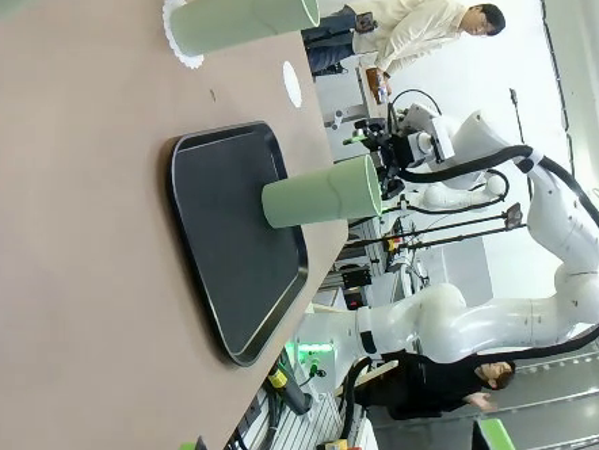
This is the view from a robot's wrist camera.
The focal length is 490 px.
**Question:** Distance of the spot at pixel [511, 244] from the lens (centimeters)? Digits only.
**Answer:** 317.8

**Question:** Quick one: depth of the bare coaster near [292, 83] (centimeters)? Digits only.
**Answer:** 95.9

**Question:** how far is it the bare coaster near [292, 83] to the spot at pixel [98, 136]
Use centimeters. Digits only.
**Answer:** 62.7

